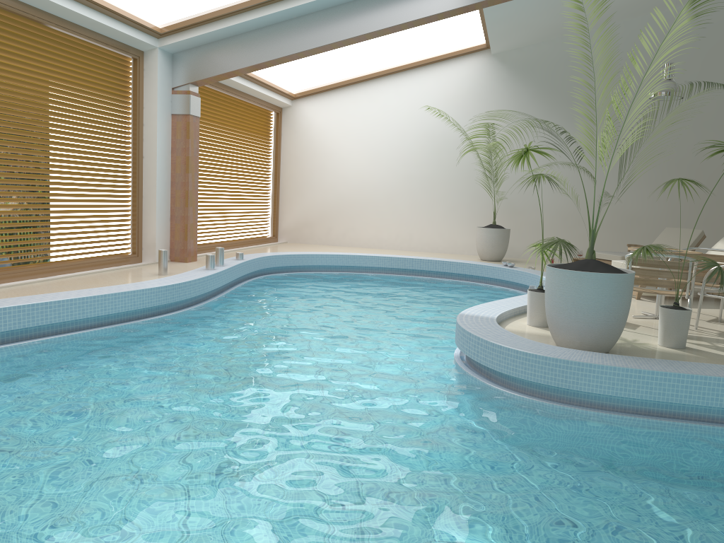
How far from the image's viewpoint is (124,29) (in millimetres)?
8068

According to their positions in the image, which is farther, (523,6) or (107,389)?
(523,6)

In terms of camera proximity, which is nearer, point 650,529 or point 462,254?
point 650,529

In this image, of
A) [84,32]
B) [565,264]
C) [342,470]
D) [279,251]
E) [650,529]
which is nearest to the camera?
[650,529]

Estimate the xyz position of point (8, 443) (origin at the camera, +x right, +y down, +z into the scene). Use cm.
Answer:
(-185, 90, 328)

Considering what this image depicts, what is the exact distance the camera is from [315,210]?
554 inches

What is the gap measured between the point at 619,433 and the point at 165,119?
761 centimetres

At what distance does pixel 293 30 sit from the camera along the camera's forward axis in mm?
8699

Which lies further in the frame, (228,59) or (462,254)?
(462,254)

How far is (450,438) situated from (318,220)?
10752 mm

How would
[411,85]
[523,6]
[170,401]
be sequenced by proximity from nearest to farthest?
[170,401], [523,6], [411,85]

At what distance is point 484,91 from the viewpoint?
12937 mm

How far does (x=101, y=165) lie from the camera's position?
8590 millimetres

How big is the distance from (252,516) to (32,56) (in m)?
6.72

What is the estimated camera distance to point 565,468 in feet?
10.9

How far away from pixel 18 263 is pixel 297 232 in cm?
947

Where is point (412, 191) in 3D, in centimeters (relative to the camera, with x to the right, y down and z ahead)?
(109, -173, 1351)

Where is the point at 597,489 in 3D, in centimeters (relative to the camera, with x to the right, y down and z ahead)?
(116, 107, 308)

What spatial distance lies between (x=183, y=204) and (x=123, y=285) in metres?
3.08

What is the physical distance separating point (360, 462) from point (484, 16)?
8.91m

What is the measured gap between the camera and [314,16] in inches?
339

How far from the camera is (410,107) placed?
1334 centimetres

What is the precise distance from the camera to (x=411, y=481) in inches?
121
